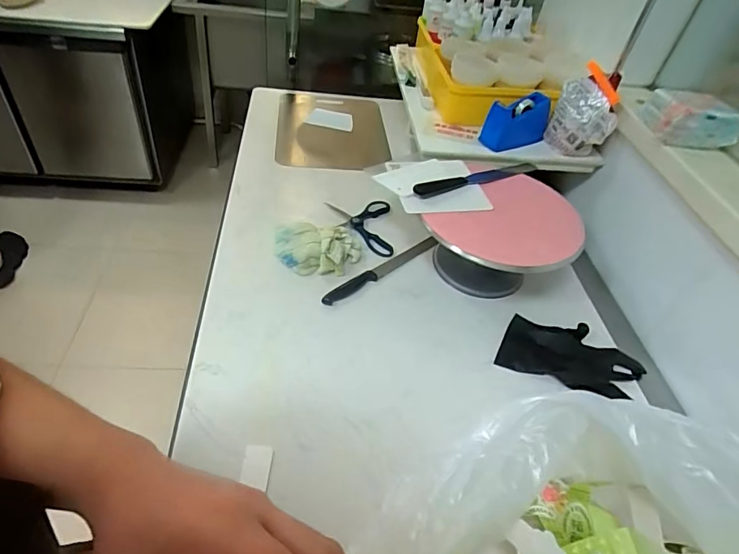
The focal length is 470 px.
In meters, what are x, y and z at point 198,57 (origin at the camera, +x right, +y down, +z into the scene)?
(-0.908, -1.161, 2.403)

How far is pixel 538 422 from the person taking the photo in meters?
0.414

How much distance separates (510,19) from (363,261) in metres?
0.773

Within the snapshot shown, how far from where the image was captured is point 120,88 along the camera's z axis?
1862 mm

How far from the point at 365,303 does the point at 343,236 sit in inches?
6.18

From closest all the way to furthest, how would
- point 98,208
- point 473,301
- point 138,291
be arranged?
point 473,301 → point 138,291 → point 98,208

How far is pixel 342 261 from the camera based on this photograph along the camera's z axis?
86.1 centimetres

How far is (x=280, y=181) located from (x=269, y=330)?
451 mm

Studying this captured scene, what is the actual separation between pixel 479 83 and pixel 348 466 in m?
0.823

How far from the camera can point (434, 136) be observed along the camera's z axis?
3.191 feet

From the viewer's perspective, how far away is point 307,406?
0.664 m

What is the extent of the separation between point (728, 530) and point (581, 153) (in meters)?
0.735

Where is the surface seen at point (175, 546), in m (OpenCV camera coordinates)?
(-0.090, 0.125, 0.209)

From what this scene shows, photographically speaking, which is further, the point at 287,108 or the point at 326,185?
the point at 287,108

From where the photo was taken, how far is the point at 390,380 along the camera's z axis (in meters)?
0.728

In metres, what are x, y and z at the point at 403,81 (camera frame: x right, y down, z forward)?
(0.084, -0.487, 1.169)

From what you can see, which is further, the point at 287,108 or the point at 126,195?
the point at 126,195

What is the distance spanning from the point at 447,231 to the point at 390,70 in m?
2.021

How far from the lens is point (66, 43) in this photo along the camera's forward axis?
1.742m

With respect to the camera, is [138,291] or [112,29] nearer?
[112,29]

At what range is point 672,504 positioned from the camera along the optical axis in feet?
1.439

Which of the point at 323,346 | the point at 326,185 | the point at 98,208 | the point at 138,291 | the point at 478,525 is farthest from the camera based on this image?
the point at 98,208

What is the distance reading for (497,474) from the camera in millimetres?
396
